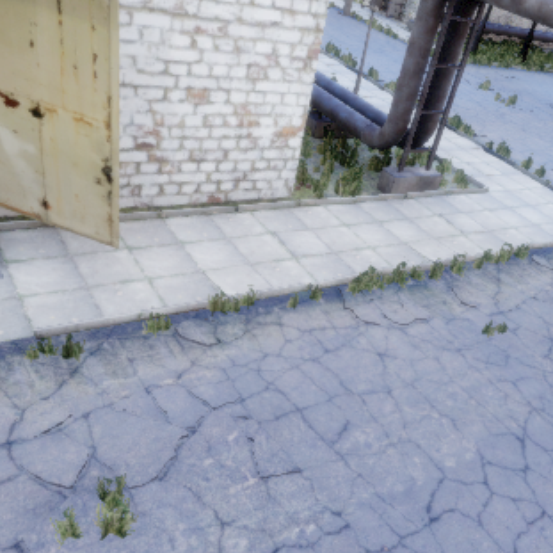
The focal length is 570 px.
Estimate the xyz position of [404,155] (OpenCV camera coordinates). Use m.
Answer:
(3.39, -3.06, 14.91)

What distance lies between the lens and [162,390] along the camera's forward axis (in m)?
7.95

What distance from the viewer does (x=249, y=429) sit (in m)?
7.57

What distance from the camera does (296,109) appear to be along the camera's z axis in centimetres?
1284

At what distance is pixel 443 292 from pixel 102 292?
6568 millimetres

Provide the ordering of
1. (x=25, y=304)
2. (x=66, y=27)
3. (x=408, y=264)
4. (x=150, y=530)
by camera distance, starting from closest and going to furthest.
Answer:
1. (x=150, y=530)
2. (x=66, y=27)
3. (x=25, y=304)
4. (x=408, y=264)

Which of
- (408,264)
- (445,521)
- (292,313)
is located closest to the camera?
(445,521)

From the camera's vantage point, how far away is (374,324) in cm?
1016

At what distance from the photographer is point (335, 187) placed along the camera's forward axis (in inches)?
574

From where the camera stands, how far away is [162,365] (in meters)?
8.42

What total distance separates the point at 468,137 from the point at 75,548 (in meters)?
19.4

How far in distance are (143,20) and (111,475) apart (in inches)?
300

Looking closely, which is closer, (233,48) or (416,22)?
(233,48)

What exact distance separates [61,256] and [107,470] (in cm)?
472

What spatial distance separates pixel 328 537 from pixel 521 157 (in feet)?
59.6

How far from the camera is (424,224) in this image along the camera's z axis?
1416 centimetres

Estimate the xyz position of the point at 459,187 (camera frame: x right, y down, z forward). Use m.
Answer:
(5.38, -2.52, 16.43)

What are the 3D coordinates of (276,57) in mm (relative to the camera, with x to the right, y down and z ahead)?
(82, -4279, 11982)

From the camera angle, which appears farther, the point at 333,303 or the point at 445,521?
the point at 333,303

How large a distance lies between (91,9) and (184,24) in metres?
2.80

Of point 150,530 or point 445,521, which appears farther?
point 445,521

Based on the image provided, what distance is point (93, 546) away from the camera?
586 cm

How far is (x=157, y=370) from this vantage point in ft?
27.3
